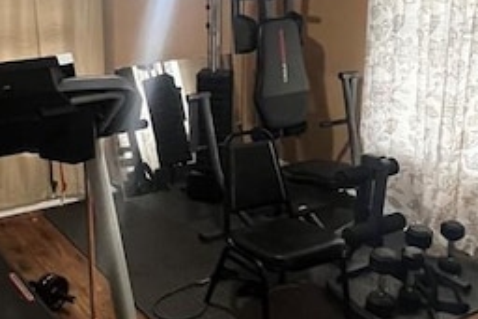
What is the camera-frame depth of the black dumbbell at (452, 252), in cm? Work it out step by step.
Opposite edges: (454, 219), (450, 275)
Real size parallel to the image plane ≈ 25.8 cm
Size in the image = √((454 − 450)² + (275 − 219)²) = 56 px
Focal length ≈ 620 px
Depth = focal length × real size / size in the image = 620 × 25.8 / 56 = 285.6 cm
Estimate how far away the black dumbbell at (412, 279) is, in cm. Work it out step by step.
Opposite edges: (410, 246), (416, 310)
Real size parallel to the image plane ≈ 29.5 cm
Size in the image = √((416 − 410)² + (310 − 246)²) = 64 px
Depth = focal length × real size / size in the image = 620 × 29.5 / 64 = 285.8 cm
